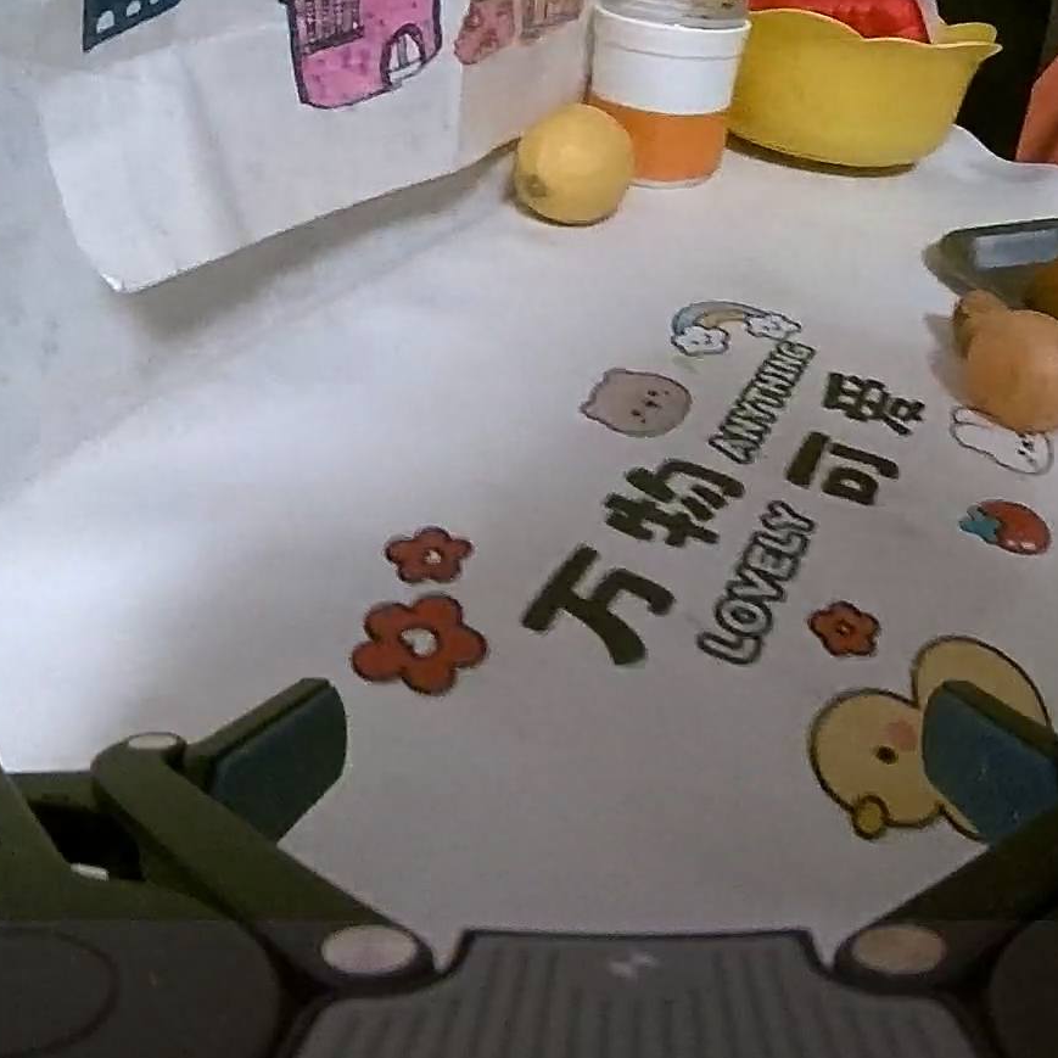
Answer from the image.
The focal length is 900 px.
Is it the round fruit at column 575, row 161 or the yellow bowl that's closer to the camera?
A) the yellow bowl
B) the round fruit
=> B) the round fruit
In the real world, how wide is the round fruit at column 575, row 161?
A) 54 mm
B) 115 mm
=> A) 54 mm
